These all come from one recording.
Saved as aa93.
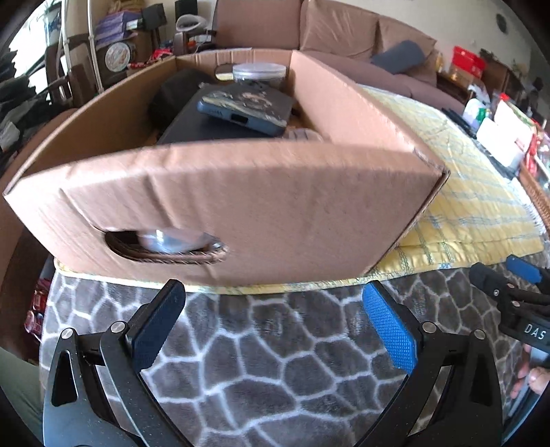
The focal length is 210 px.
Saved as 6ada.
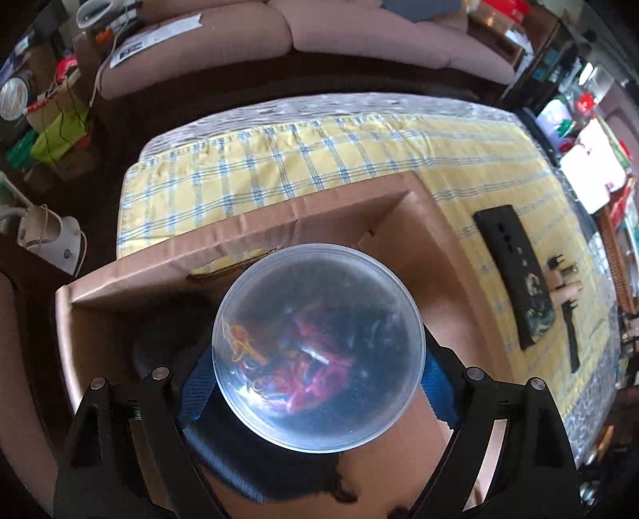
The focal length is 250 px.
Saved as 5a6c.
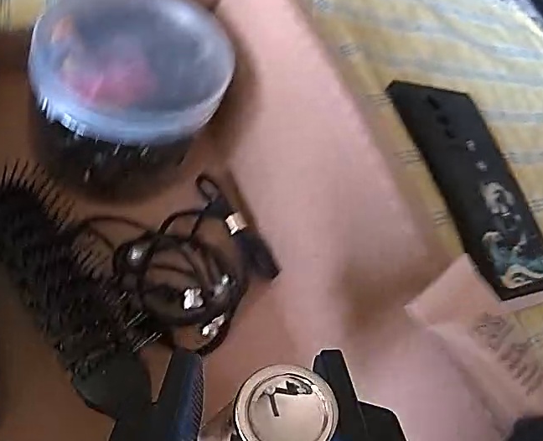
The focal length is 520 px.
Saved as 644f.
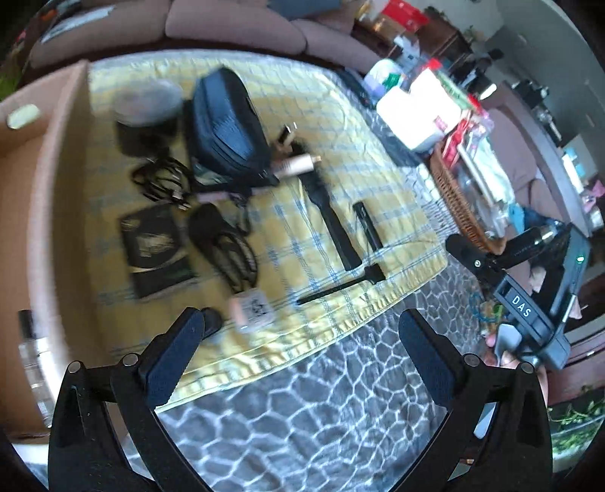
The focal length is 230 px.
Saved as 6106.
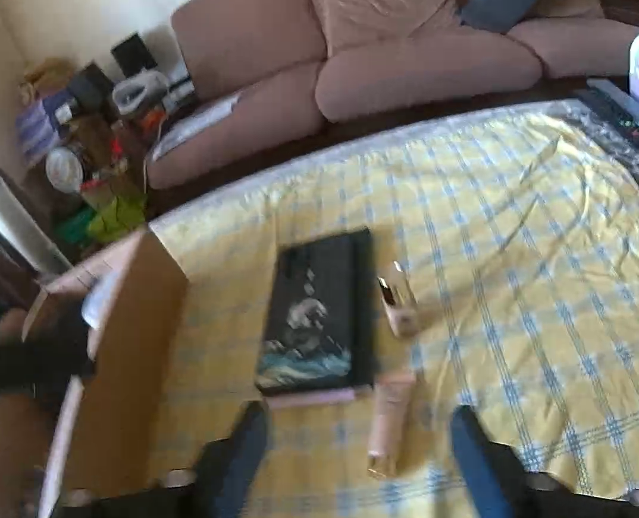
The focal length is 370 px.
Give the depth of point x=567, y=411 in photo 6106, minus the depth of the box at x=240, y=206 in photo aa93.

10.0 cm

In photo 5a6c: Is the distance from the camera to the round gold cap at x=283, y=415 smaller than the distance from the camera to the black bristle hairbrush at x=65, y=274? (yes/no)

yes

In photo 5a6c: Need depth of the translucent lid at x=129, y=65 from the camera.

19.0 cm

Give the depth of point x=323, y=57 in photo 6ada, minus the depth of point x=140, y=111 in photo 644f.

38.0 cm

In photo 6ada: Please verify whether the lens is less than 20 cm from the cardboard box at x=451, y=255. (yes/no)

yes

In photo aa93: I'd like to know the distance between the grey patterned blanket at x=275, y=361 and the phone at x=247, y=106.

18.1 cm

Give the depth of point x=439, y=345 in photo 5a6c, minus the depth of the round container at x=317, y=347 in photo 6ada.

6.8 cm

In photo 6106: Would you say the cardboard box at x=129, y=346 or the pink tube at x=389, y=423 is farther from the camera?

the cardboard box

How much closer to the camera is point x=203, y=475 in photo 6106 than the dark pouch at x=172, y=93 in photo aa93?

12.1 cm

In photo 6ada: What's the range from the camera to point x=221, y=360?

8.8 cm

